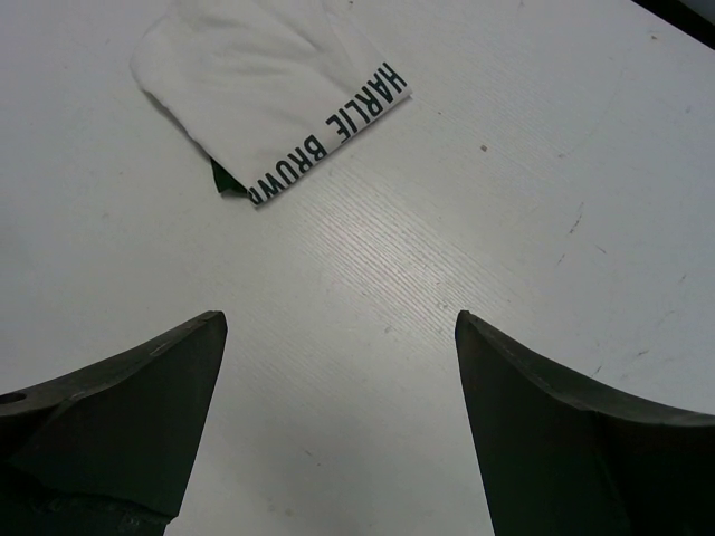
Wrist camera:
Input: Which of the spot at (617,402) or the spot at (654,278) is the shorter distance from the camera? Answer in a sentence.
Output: Between the spot at (617,402) and the spot at (654,278), the one more in the foreground is the spot at (617,402).
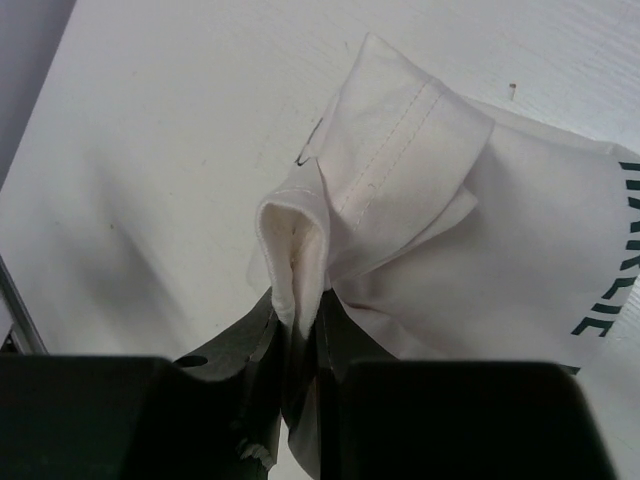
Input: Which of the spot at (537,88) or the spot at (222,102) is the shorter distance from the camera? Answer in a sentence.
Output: Between the spot at (537,88) and the spot at (222,102), the one more in the foreground is the spot at (537,88).
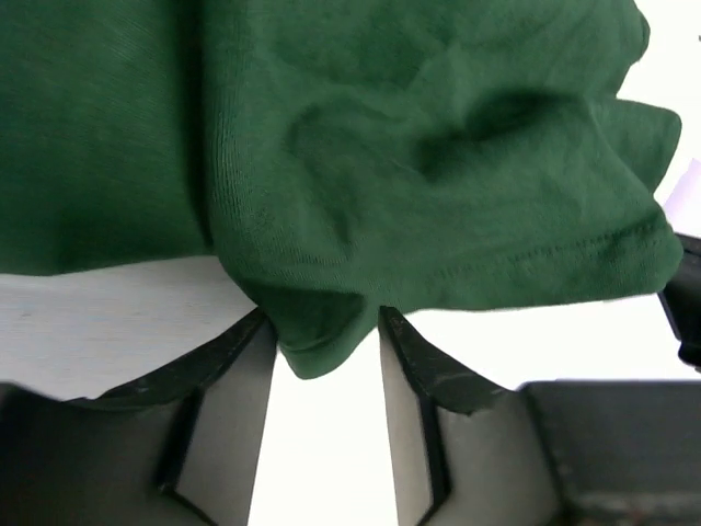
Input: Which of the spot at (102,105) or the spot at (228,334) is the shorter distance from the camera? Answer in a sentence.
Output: Between the spot at (102,105) and the spot at (228,334), the one more in the foreground is the spot at (102,105).
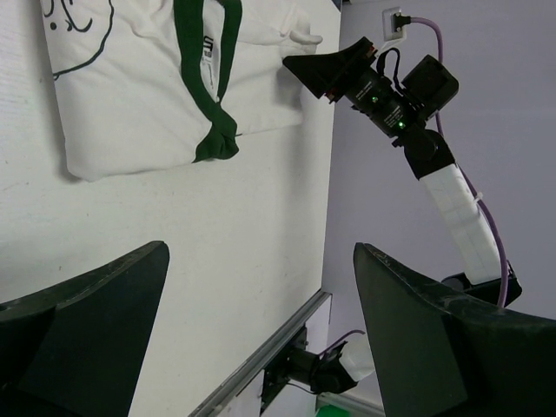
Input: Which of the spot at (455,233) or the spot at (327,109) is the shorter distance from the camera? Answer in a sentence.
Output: Between the spot at (455,233) and the spot at (327,109), the one more in the foreground is the spot at (455,233).
